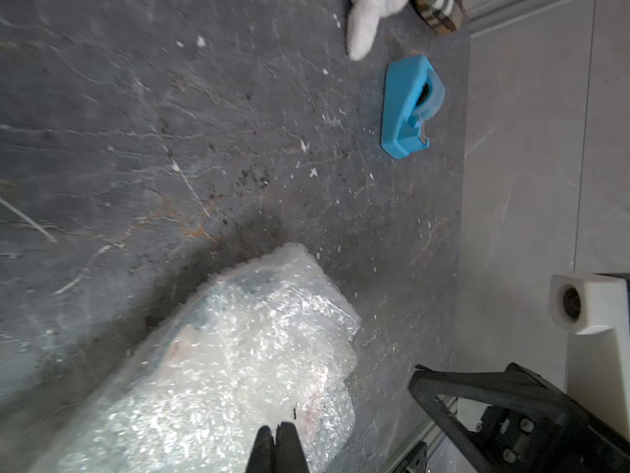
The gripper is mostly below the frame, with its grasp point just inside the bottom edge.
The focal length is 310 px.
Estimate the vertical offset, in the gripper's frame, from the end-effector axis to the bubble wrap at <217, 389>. down by 4.7 centimeters
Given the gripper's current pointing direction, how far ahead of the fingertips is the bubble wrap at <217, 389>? ~6.8 centimeters
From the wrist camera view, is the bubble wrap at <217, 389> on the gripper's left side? yes
